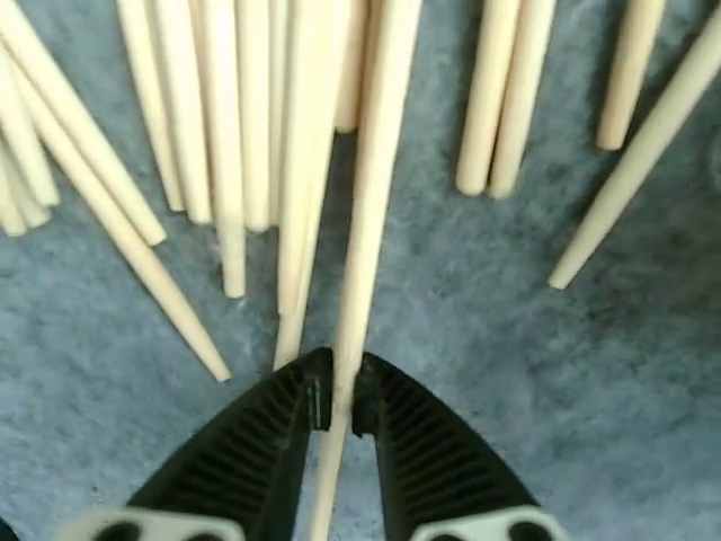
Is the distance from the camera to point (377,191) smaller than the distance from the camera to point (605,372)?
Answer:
yep
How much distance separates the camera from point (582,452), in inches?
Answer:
5.6 inches from the camera.
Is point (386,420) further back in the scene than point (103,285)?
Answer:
nope
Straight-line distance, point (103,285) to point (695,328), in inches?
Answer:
I'd say 5.6 inches.
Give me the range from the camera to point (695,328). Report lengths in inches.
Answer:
Point (695,328) sits about 4.7 inches away.
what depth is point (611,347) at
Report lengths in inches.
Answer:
Its depth is about 4.8 inches.
